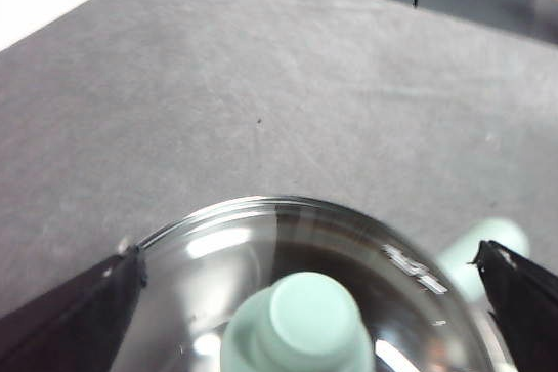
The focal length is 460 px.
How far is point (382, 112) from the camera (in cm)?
52.9
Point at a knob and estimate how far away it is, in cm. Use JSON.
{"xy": [303, 334], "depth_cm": 13.2}
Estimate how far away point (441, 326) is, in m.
0.186
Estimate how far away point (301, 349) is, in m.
0.129
